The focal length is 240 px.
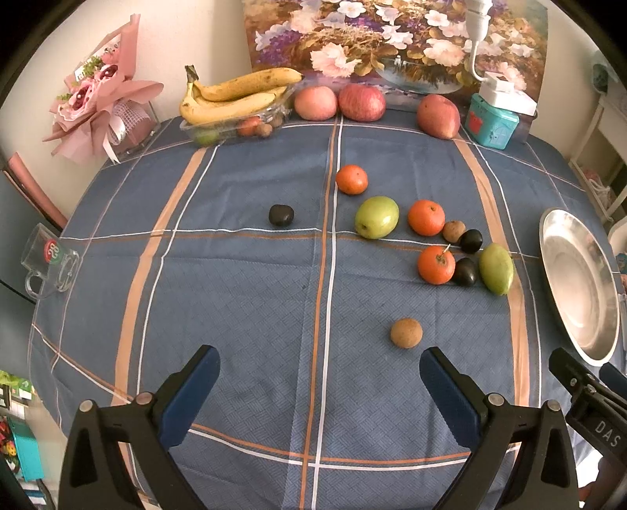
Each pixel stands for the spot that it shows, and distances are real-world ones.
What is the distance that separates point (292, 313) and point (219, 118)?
317mm

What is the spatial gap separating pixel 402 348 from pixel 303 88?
41.1 cm

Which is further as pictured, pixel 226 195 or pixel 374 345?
pixel 226 195

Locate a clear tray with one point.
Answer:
(225,129)

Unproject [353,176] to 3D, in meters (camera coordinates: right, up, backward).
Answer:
(0.041, 0.110, -0.252)

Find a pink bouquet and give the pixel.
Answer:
(102, 98)

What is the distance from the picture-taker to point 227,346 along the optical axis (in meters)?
0.206

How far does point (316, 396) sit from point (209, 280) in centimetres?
15.6

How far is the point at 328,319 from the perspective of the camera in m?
0.211

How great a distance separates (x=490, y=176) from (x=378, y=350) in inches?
12.12

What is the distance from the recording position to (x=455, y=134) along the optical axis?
0.993ft

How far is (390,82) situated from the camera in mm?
323

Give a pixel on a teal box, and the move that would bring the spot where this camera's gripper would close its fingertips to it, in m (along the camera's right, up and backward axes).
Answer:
[492,120], offset (0.298, 0.298, -0.133)

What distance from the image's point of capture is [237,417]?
0.176 metres

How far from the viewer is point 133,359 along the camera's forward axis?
0.664 ft

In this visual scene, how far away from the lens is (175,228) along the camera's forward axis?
27.3 centimetres

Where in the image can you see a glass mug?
(51,263)

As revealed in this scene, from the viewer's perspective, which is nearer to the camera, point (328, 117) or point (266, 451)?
point (266, 451)

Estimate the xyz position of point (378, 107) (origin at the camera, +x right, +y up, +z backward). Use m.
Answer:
(0.100, 0.271, -0.314)

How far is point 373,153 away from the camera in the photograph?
0.299 m

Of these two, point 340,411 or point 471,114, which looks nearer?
point 340,411
